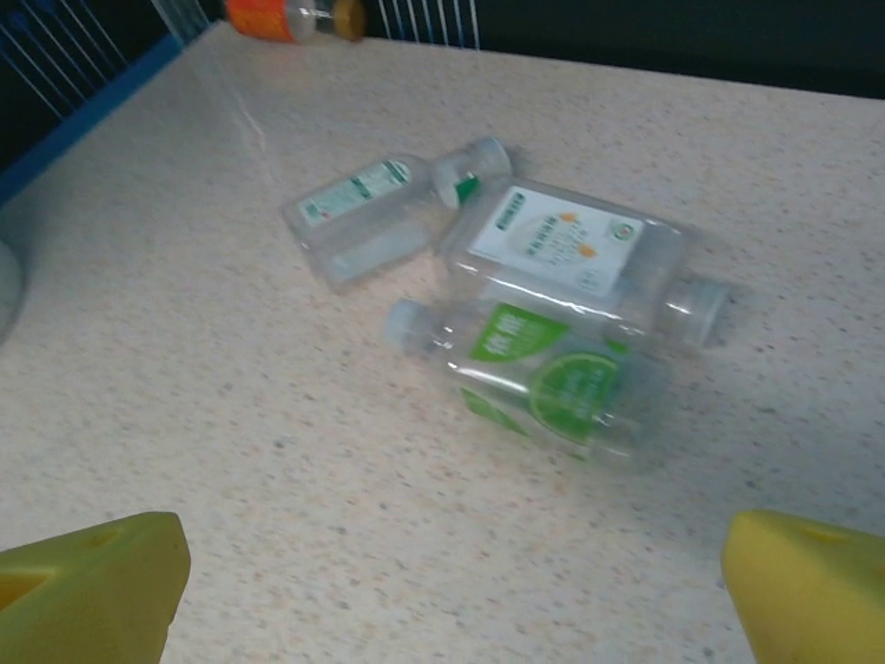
Input: If the image were spun a whole turn in its own plane, would the white cap at <401, 328> lie to the left or right of the lime label at <570, 388>?
A: left
B: right
Output: A
Input: If the gripper must move away from the white label at <545, 235>, should it shift left or right in this view?
A: left
B: right
Output: A
Input: Camera's view: is rightward or leftward the way to push the white label at <545, 235> so it ends up touching the white cap at <401, 328>?
A: rightward
B: leftward
Output: B
